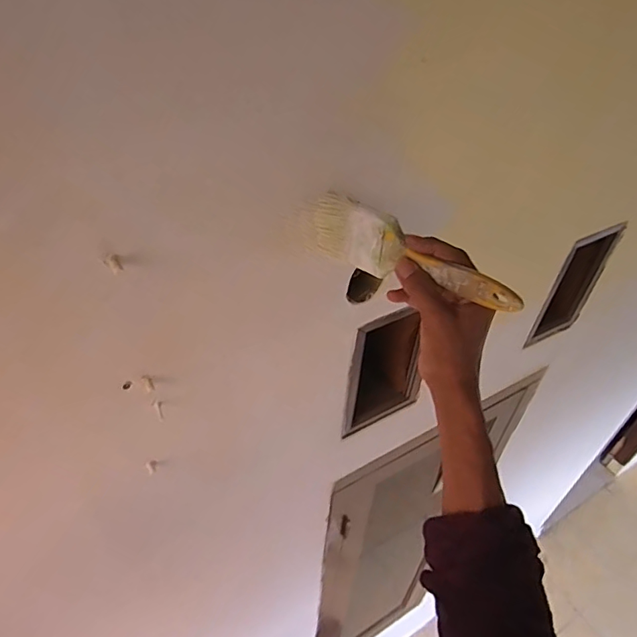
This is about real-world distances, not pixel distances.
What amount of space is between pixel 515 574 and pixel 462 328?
0.186m

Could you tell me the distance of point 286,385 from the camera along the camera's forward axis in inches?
24.62

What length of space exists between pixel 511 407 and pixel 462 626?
0.873 m

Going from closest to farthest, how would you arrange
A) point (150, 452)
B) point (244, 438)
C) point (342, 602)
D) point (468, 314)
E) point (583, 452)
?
1. point (468, 314)
2. point (150, 452)
3. point (244, 438)
4. point (342, 602)
5. point (583, 452)

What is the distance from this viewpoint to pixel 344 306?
580mm

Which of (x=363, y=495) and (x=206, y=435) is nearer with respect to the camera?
(x=206, y=435)

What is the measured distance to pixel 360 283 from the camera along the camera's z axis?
56.7 cm

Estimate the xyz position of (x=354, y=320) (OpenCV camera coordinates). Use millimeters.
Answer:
(45, 2, 604)

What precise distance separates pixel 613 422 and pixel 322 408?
72.90 inches

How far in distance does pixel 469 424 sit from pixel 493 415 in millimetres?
784

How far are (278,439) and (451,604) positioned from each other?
0.369 metres

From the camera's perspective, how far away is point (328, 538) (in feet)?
3.394

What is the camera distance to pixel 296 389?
2.102 feet

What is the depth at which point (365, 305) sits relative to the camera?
59.7cm

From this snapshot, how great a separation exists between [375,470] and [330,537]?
0.217 metres

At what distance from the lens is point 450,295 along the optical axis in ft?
1.430

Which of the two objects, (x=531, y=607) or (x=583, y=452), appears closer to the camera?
(x=531, y=607)

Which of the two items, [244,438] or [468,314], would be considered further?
[244,438]

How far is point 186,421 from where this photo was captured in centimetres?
55.1

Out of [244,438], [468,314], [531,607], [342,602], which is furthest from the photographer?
[342,602]

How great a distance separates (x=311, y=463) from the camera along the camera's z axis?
2.544 feet

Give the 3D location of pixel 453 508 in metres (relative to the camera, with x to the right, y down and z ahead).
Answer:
(0.108, 0.152, 0.383)

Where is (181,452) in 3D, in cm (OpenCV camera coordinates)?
(-16.6, 16.2, 58.1)
